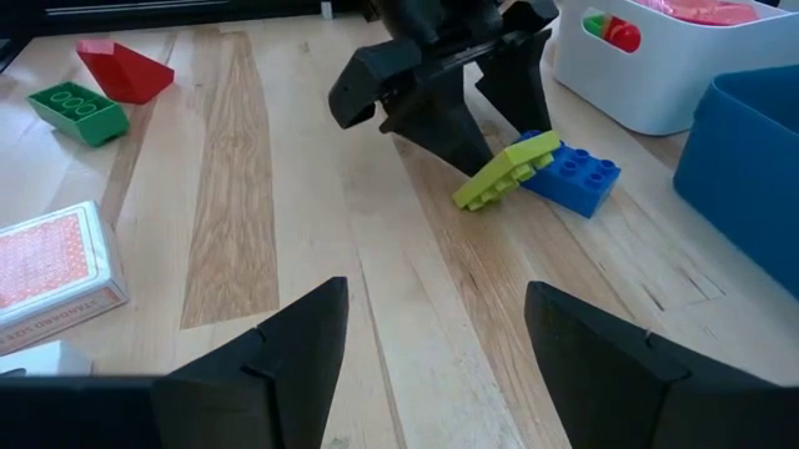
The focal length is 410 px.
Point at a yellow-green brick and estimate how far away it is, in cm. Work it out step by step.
Location: (526, 156)
Opposite edges: (458, 205), (557, 134)
Size in the image = √((557 - 458)² + (205 - 134)²) = 122 px
Physical size ≈ 6.8 cm
Distance from the camera = focal length × physical size / size in the image = 410 × 6.8 / 122 = 22.9 cm
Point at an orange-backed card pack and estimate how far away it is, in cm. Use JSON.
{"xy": [63, 284], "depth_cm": 18.3}
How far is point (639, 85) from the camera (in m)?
0.29
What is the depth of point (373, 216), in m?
0.24
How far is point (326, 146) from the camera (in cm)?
29.1
